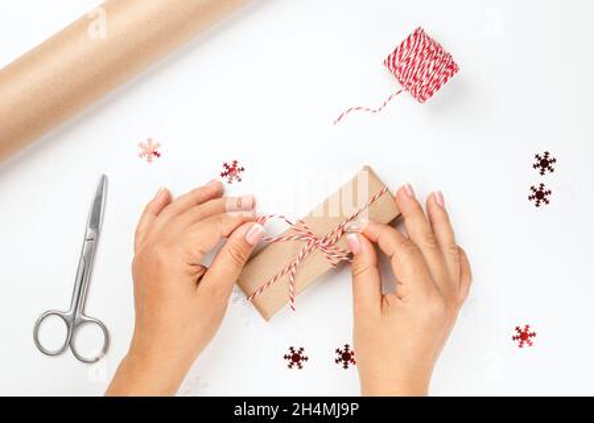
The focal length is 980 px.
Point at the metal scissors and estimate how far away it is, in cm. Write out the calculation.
Pixel: (81, 288)
Edge pixels: (61, 353), (103, 175)
Span in pixels = √((103 - 61)² + (353 - 175)²) = 183 px
Actual span ≈ 14.2 cm
Distance = focal length × actual span / span in pixels = 980 × 14.2 / 183 = 76.0 cm
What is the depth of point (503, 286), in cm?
76.9
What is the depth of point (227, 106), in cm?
77.2
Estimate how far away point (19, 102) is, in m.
0.725
